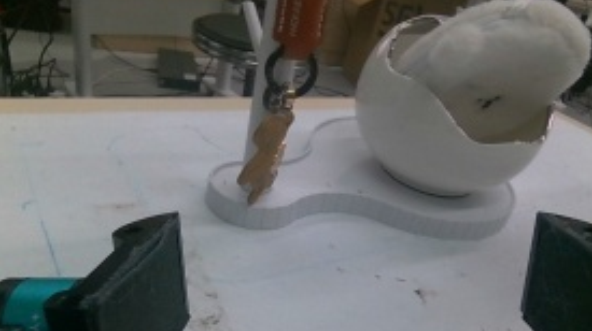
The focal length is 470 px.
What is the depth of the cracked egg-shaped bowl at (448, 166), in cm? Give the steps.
Physical size ≈ 12.3 cm
Edges: (370, 56), (512, 175)
Size in pixels = √((512 - 370)² + (175 - 56)²) = 185 px
Distance = focal length · physical size / size in pixels = 470 · 12.3 / 185 = 31.2 cm
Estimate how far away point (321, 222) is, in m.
0.30
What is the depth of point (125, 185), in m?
0.28
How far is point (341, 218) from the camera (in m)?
0.31
